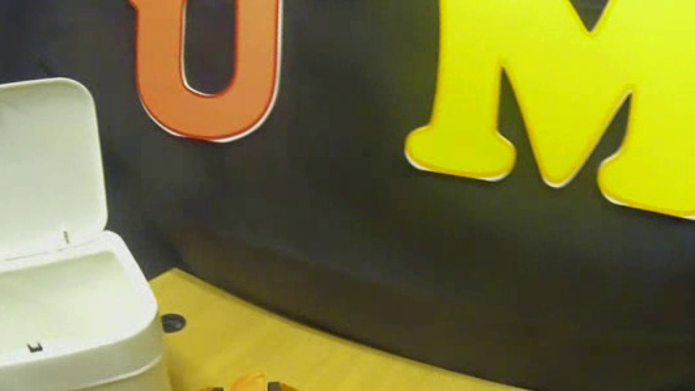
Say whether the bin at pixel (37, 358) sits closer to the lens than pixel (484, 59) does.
Yes
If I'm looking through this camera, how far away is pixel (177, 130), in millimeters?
Around 607 millimeters
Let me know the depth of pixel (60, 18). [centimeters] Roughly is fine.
Around 59 centimeters
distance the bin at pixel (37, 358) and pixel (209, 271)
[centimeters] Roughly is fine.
Around 51 centimeters
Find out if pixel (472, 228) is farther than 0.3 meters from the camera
Yes
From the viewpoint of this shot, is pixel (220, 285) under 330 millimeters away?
No
